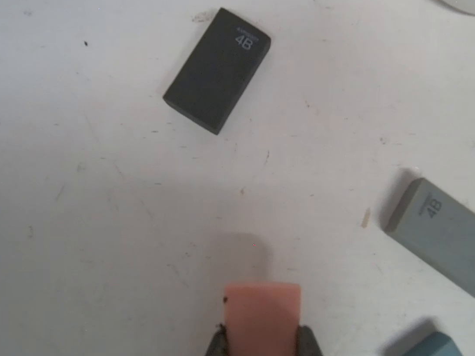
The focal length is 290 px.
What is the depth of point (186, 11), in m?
0.13
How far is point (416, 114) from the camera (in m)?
0.13
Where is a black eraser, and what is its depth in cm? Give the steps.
Pixel: (217, 70)
Edge pixels: (188, 118), (248, 22)
Size in pixels = √((248 − 188)² + (118 − 22)²) = 113 px
True size ≈ 4.5 cm
Distance = focal length × true size / size in pixels = 290 × 4.5 / 113 = 11.5 cm
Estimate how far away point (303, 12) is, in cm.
13.3
